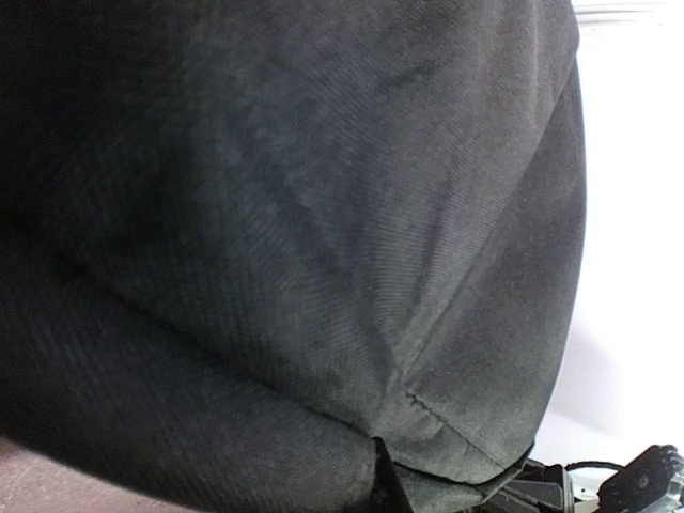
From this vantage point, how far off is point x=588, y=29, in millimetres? 476 millimetres.
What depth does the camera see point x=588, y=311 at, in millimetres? 540 millimetres.
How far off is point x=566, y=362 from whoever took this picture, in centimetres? 56.6 centimetres.
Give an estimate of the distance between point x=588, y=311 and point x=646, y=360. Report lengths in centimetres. 14.9 centimetres.
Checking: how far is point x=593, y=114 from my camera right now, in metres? 0.502 metres.
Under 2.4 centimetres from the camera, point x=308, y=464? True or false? False.
